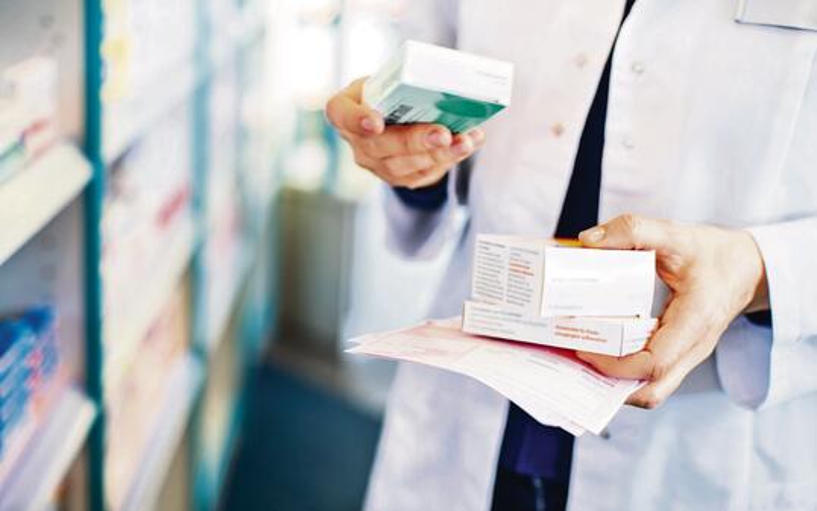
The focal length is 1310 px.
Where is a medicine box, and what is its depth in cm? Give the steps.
Position in the image: (561, 329)
Edges: (463, 319), (649, 337)
Size in the image = √((649 − 463)² + (337 − 319)²) = 187 px
Actual size ≈ 11.9 cm
Distance from the camera = focal length × actual size / size in the image = 1310 × 11.9 / 187 = 83.4 cm
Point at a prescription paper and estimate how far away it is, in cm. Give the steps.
Position in the image: (511, 372)
Edges: (353, 341), (620, 405)
Size in the image = √((620 − 353)² + (405 − 341)²) = 275 px
Actual size ≈ 17.5 cm
Distance from the camera = focal length × actual size / size in the image = 1310 × 17.5 / 275 = 83.4 cm
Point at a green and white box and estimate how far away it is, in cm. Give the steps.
Position in the image: (439, 87)
Edges: (363, 87), (511, 87)
Size in the image = 511 − 363 = 148 px
Actual size ≈ 9.2 cm
Distance from the camera = focal length × actual size / size in the image = 1310 × 9.2 / 148 = 81.4 cm
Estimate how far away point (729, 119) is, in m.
0.90
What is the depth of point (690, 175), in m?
0.92
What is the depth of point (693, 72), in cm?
90.9
